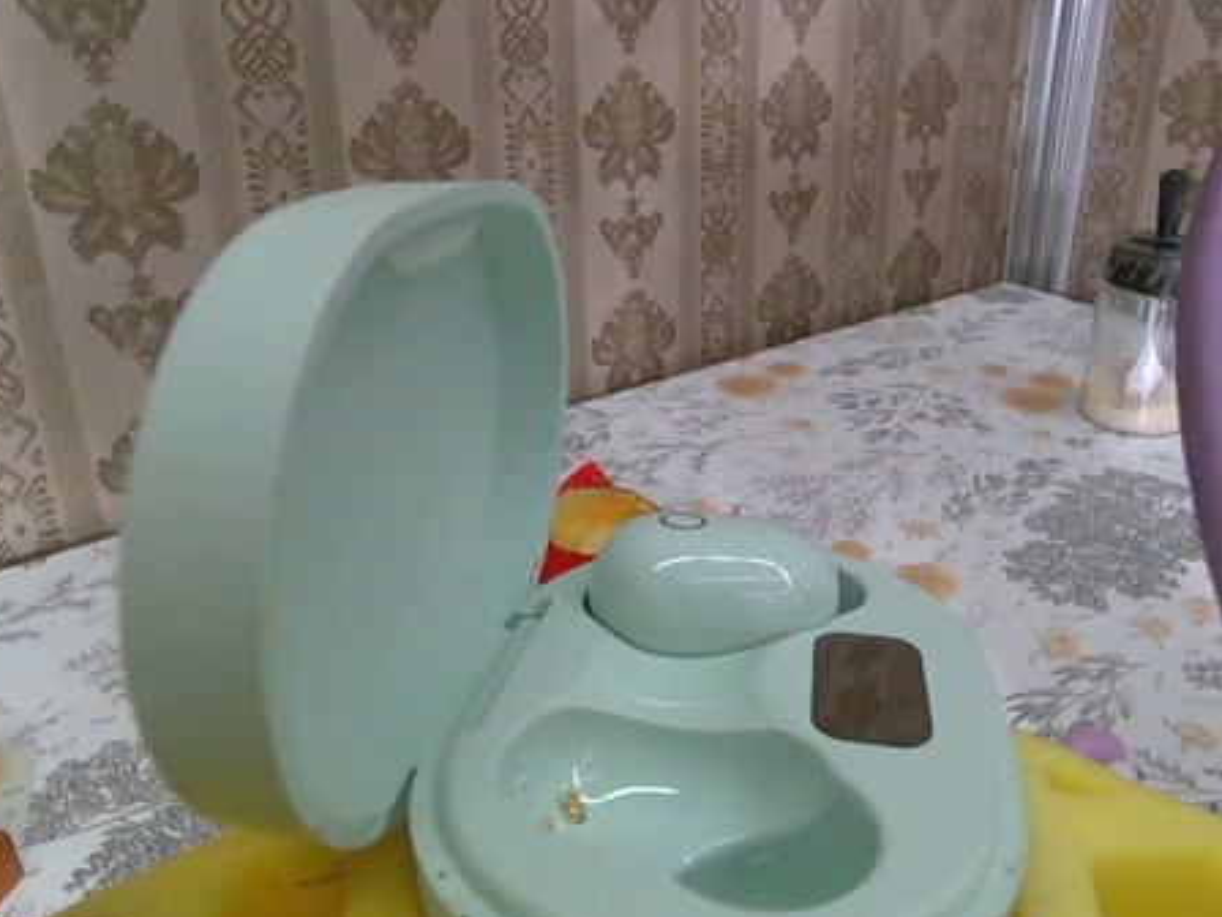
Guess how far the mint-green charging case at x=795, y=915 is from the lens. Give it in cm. Close to 5.5 cm.
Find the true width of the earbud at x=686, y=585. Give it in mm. Somewhere near 12 mm.
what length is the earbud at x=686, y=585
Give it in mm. Roughly 20 mm at its longest.
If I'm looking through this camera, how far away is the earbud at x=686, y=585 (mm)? It's about 85 mm away.
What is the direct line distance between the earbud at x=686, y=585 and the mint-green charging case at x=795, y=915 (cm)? The distance is about 3.3 cm.
